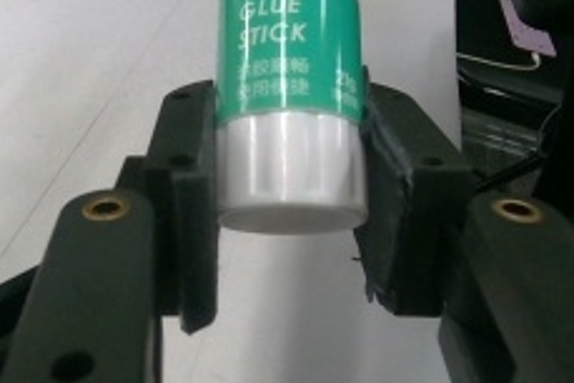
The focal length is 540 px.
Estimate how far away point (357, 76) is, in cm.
10.7
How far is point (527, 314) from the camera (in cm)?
6.1
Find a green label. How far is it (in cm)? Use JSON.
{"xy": [292, 11], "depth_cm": 10.4}
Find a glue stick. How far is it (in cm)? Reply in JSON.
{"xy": [292, 98], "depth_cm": 10.0}
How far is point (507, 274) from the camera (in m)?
0.07
